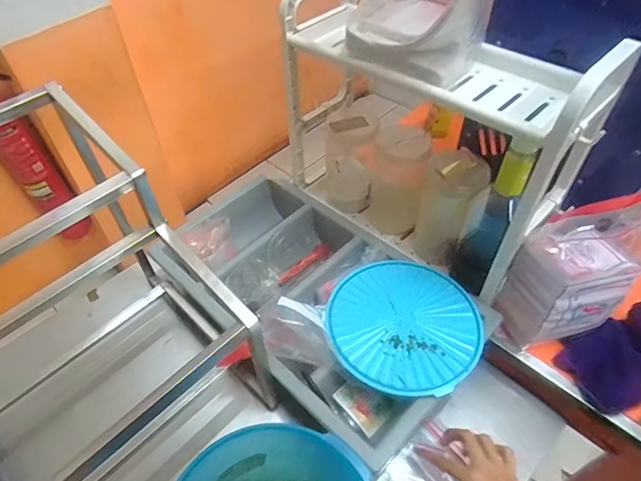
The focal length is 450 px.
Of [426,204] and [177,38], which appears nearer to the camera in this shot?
[426,204]

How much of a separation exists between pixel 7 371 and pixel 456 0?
946 mm

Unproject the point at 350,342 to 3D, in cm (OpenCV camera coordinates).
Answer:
(4.0, 13.7, 60.3)

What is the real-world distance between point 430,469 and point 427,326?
18.5 centimetres

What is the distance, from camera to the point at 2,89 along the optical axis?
44.95 inches

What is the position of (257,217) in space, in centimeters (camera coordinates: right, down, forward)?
(-12.4, -4.5, 86.6)

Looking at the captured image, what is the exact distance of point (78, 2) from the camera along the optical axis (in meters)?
1.136

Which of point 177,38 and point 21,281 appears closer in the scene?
point 21,281

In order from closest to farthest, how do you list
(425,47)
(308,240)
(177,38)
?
(425,47)
(308,240)
(177,38)

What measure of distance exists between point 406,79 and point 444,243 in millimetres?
292

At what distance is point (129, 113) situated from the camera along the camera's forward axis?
4.543ft

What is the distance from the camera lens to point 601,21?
55.9cm

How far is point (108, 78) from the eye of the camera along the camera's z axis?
1.294 metres

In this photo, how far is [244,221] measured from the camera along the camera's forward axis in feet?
2.775

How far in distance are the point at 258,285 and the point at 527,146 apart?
403 mm

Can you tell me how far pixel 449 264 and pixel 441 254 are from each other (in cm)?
2.1

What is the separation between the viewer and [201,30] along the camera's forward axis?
5.103 feet

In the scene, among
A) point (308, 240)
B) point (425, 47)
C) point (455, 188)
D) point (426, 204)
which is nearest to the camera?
point (425, 47)

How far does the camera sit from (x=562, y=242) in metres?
0.553

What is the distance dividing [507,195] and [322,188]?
1.160 ft

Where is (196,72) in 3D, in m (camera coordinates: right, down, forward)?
(-0.476, -0.642, 1.675)

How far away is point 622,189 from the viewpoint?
2.023 ft

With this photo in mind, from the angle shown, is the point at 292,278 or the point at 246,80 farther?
the point at 246,80
